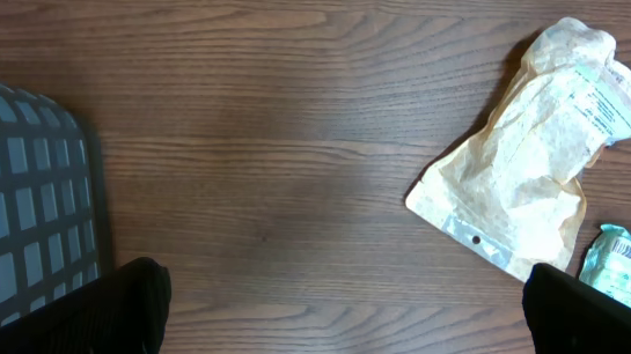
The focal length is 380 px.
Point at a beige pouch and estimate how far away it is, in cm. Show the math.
Pixel: (497, 193)
Endpoints: (464, 244), (629, 70)
Size in the image = √((629 − 464)² + (244 − 70)²) = 240 px
Actual size ≈ 20.9 cm
Distance from the camera = focal length × actual size / size in the image = 380 × 20.9 / 240 = 33.1 cm
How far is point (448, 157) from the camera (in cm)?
35.1
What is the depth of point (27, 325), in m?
0.06
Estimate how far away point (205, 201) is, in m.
0.36
